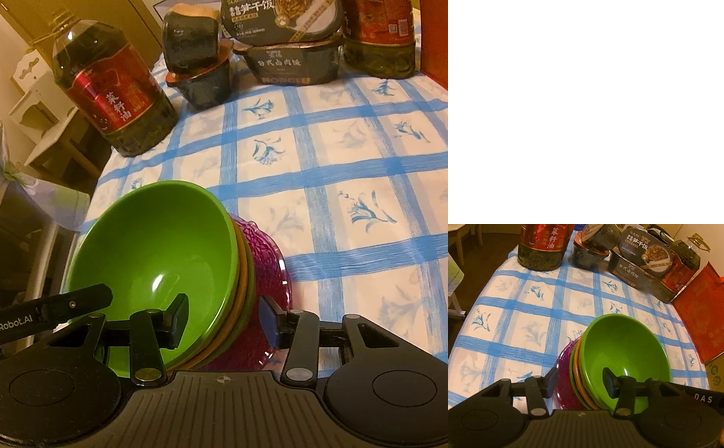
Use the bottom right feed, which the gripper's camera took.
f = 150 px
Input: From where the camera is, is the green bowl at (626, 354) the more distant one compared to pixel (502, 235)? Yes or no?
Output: No.
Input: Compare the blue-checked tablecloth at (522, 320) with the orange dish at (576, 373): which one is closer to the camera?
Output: That would be the orange dish.
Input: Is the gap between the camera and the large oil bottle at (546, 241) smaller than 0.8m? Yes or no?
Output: Yes.
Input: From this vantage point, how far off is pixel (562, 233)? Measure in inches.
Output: It's roughly 13in from the lens.
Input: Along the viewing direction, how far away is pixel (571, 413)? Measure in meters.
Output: Maybe 0.06m.
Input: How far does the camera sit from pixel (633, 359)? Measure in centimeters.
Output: Maybe 24cm.
